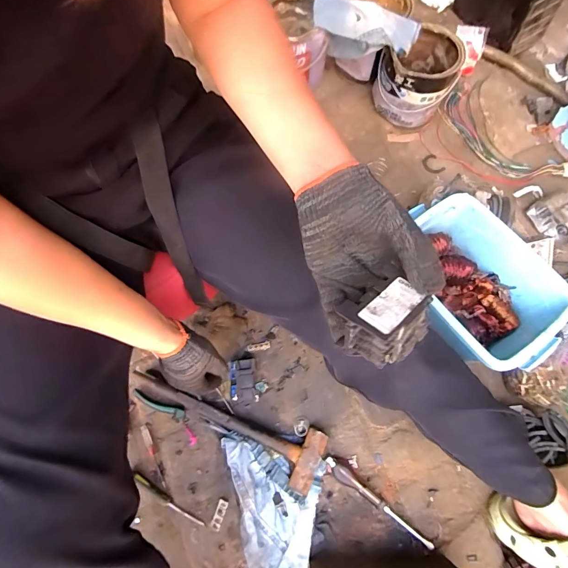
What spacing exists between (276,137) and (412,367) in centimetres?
30.3

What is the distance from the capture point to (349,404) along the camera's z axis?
2.166ft

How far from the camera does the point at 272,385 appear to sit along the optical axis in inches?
26.47

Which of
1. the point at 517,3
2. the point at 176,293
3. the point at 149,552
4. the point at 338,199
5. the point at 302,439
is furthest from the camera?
the point at 517,3

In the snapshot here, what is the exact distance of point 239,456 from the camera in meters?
0.60

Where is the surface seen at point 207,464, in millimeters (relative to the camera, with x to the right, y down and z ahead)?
(-132, 308, 620)

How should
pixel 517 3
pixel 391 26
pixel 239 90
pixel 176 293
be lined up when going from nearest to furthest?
pixel 239 90
pixel 176 293
pixel 391 26
pixel 517 3

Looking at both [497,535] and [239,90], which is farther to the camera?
[497,535]

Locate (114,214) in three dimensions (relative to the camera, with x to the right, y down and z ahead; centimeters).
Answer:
(-19.5, -8.0, 40.8)

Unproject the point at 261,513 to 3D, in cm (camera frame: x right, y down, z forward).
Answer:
(-3.8, 37.2, 58.9)

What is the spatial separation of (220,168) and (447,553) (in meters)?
0.69

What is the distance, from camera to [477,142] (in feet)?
2.87

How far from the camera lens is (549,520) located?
486 millimetres

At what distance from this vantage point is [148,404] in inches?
25.12

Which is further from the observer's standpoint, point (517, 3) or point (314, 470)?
point (517, 3)

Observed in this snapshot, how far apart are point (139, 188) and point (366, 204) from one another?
26.6 centimetres

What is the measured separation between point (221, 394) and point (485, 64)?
1.06m

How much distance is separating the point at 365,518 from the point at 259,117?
62.3 cm

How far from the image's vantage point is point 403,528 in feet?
1.92

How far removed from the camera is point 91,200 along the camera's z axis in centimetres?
38.2

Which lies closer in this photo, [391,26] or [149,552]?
[149,552]

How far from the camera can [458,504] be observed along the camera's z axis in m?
0.60
